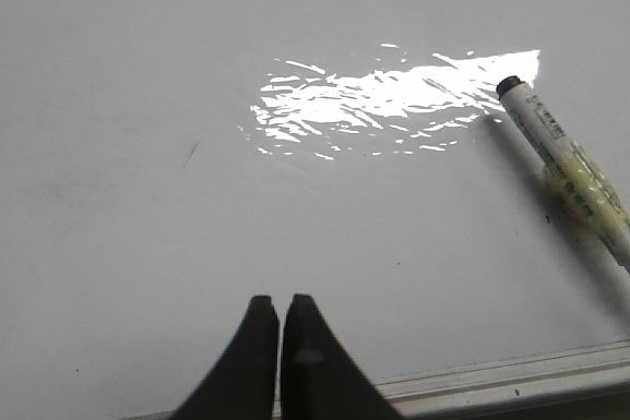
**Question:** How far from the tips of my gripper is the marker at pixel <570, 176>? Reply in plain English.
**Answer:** My estimate: 8.0 inches.

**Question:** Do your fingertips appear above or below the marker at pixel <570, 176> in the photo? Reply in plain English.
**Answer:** In the photo, the fingertips are below the marker at pixel <570, 176>.

